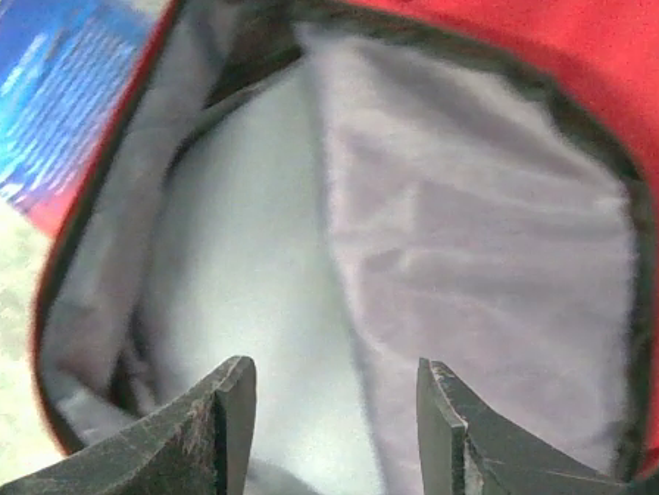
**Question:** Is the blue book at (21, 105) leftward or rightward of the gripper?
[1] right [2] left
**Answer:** [2] left

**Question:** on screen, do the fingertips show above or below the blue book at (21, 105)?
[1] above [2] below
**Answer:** [2] below

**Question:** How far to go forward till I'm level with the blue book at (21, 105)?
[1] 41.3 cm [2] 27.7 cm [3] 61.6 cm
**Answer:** [2] 27.7 cm

